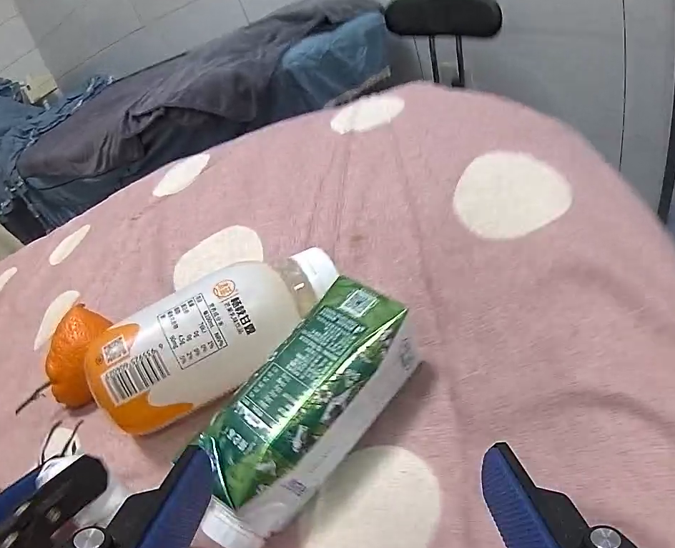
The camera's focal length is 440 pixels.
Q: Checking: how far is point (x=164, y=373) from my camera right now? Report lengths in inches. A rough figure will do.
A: 8
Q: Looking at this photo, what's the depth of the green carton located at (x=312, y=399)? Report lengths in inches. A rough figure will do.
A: 7
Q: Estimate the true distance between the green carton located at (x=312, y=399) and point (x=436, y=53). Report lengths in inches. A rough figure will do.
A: 45
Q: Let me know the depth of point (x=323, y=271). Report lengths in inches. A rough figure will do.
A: 9
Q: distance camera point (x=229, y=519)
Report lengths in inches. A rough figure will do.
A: 6
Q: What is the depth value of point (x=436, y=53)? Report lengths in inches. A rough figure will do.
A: 42
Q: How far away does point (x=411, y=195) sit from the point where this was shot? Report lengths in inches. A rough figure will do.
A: 11
